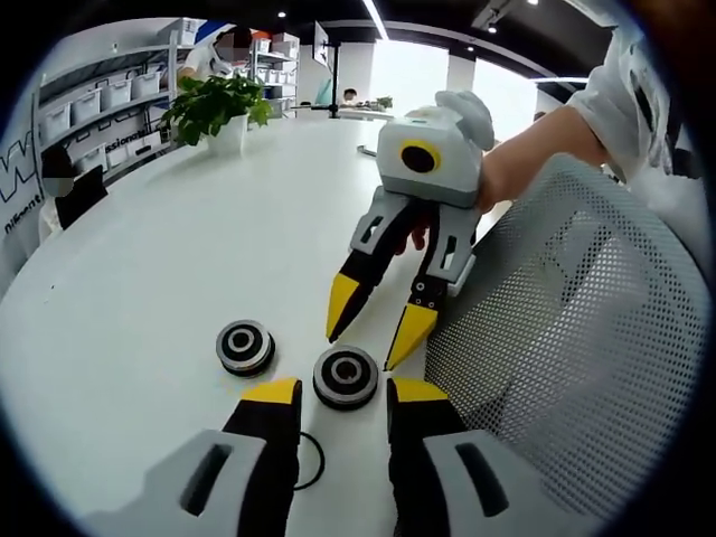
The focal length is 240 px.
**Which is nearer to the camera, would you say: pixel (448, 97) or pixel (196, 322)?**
pixel (448, 97)

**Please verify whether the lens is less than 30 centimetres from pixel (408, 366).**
yep

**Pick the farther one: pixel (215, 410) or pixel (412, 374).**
pixel (412, 374)

